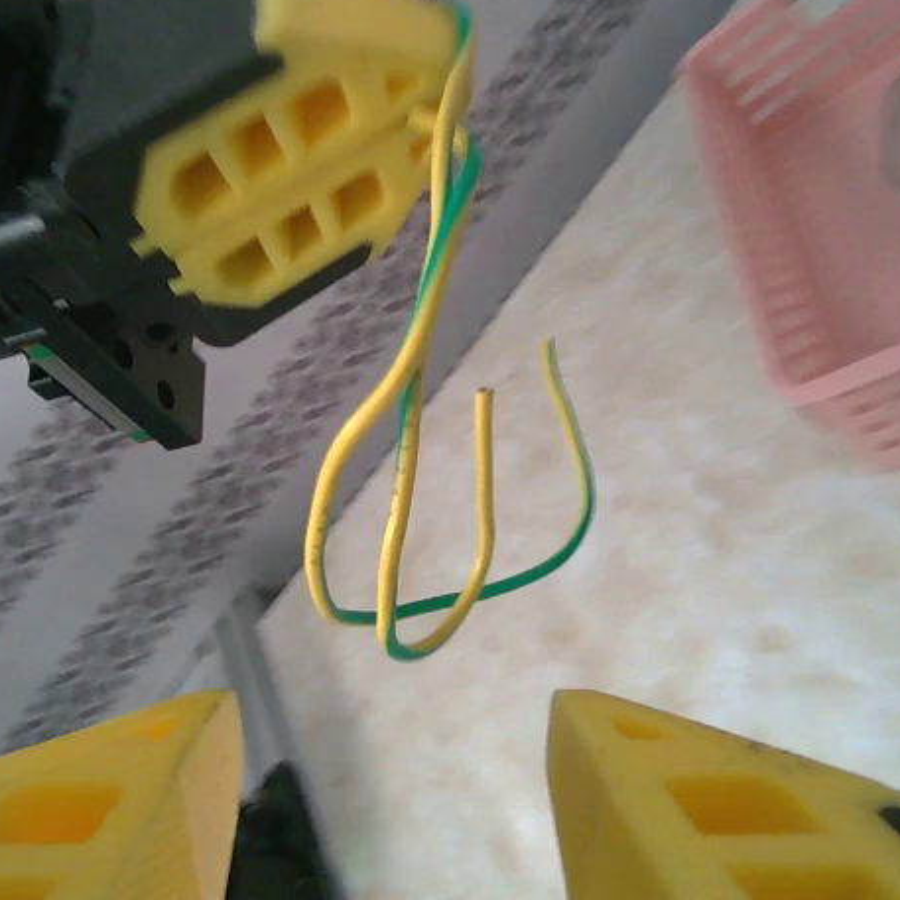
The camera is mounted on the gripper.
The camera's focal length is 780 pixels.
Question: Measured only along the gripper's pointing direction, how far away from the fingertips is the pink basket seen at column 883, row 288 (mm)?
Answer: The pink basket seen at column 883, row 288 is 304 millimeters ahead.

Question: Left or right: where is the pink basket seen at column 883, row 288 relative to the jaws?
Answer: Right.

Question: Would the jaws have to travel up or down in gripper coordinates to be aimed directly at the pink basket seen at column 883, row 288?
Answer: Move the gripper down.

